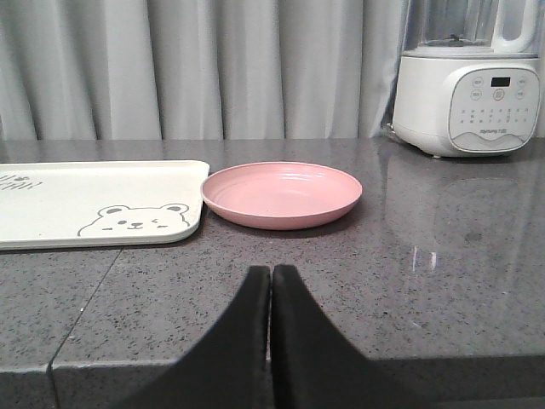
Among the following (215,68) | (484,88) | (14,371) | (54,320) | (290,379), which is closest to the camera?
(290,379)

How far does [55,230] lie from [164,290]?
17.6 centimetres

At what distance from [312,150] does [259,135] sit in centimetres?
14.3

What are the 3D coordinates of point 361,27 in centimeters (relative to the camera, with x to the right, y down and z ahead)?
(17.3, -31.9, 82.8)

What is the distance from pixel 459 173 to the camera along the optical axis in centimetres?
66.1

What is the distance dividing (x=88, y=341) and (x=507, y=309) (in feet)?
1.033

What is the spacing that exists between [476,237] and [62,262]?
16.42 inches

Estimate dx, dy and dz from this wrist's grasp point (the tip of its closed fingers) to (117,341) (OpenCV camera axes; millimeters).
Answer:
(-109, 75, 178)

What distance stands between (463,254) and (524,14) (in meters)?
0.472

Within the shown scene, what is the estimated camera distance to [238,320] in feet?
0.282

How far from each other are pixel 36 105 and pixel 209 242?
0.639 meters

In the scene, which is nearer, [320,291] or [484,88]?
[320,291]

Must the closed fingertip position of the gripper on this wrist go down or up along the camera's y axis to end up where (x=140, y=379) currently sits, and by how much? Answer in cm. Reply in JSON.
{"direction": "down", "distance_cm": 9.5}

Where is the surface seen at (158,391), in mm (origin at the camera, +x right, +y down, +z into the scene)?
(-16, 29, 61)

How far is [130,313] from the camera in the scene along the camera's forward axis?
1.073ft

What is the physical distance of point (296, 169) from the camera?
602 millimetres

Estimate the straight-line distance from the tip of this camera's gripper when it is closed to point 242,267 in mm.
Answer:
275

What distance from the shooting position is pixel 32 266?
1.289 feet

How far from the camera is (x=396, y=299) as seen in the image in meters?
0.346

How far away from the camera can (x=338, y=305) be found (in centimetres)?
33.8

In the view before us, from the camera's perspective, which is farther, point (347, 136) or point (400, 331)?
point (347, 136)

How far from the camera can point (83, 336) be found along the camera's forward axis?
0.304 metres

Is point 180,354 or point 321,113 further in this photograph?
point 321,113

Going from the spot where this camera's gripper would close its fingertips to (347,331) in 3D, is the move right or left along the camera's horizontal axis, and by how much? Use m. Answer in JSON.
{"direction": "right", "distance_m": 0.055}

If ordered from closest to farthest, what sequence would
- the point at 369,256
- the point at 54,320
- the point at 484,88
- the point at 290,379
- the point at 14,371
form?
the point at 290,379, the point at 14,371, the point at 54,320, the point at 369,256, the point at 484,88

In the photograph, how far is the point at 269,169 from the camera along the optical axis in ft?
1.988

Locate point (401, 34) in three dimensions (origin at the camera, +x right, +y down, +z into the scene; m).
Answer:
(0.248, -0.302, 0.818)
